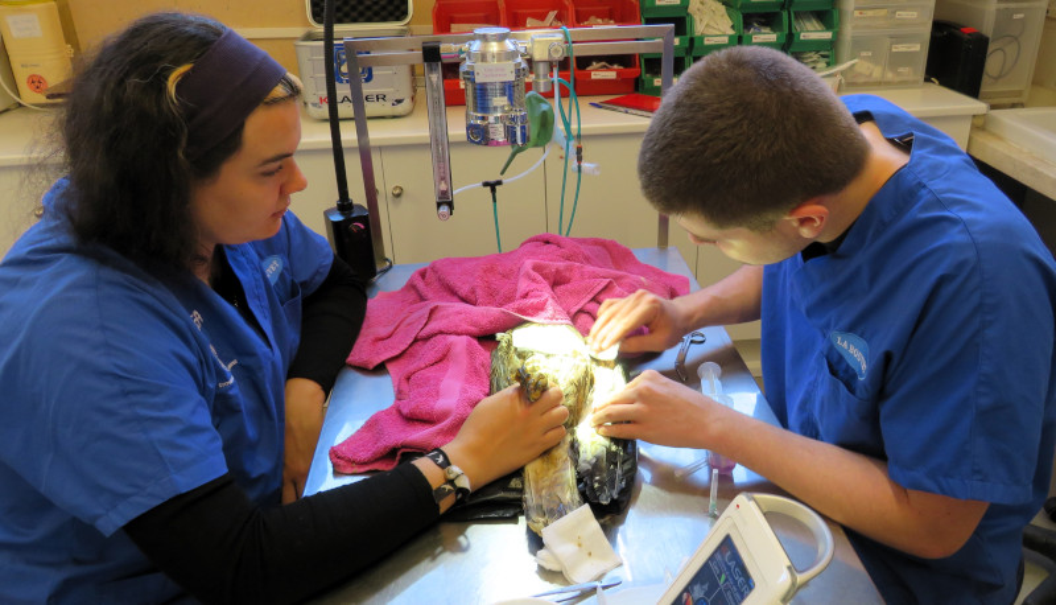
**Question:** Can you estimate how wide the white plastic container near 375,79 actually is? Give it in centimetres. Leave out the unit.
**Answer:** 30.9

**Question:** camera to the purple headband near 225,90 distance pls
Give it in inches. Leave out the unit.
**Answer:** 58.4

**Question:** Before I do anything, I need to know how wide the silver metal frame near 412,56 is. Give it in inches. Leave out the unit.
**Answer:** 22.7

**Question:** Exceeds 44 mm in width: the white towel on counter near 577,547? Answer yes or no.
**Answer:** yes

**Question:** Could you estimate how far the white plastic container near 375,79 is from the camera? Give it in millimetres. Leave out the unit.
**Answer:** 2858

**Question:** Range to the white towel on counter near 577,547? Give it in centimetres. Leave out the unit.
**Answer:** 148.1

